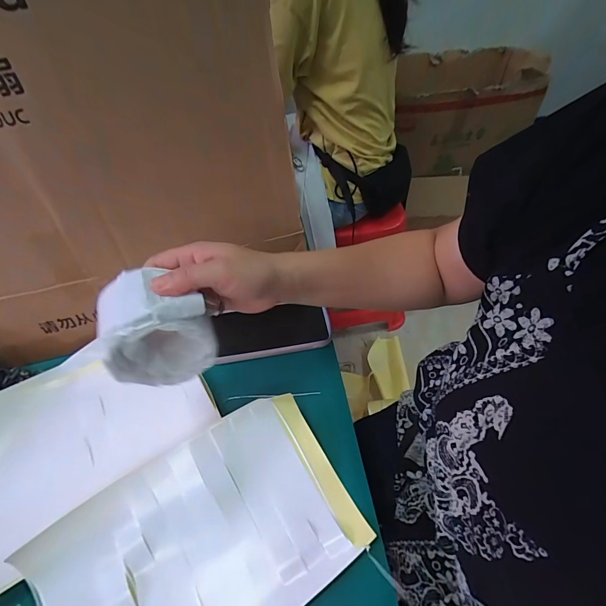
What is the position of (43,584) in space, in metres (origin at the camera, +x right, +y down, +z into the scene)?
(-0.223, 0.242, 0.294)

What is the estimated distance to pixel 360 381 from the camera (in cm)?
120.7

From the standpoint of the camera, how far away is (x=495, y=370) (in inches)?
8.68

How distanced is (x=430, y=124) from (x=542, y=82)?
14.95 inches

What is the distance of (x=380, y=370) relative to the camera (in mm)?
1188

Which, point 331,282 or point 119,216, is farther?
point 119,216

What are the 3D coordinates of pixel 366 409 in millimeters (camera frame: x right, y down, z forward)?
(215, 356, 1133)

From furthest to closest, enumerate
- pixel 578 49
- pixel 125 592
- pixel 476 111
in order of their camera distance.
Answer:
pixel 578 49 → pixel 476 111 → pixel 125 592

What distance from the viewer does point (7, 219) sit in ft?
1.224

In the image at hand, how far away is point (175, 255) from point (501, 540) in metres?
0.298

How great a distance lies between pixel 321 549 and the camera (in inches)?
12.62

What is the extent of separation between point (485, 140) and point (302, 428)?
1315 mm

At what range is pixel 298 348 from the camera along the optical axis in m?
0.452

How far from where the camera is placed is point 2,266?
393 millimetres

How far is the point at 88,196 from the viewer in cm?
37.8

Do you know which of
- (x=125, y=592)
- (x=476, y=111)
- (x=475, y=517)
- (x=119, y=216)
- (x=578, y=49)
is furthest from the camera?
(x=578, y=49)

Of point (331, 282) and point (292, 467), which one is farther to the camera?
point (292, 467)

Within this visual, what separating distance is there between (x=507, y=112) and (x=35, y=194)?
1397 mm

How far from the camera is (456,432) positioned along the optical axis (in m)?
0.243

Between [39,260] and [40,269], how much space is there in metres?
0.012

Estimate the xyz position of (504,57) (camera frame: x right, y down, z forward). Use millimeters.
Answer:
(775, -943, 1285)

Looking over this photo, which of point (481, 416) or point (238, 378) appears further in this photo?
point (238, 378)

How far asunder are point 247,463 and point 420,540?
0.676 ft
